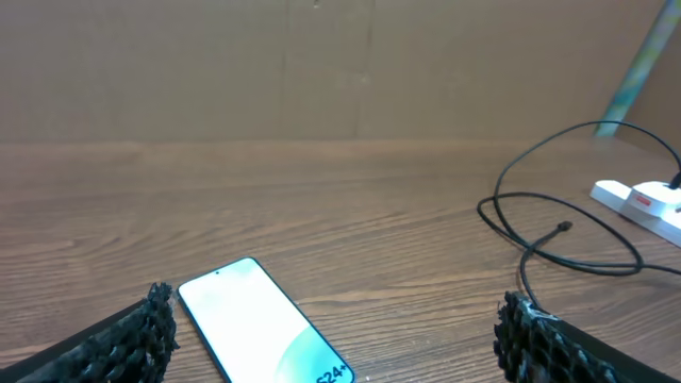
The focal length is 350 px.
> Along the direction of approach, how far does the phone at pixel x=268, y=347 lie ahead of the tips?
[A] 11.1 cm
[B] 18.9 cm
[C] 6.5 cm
A
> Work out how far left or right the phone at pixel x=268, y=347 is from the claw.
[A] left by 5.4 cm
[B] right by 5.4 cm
A
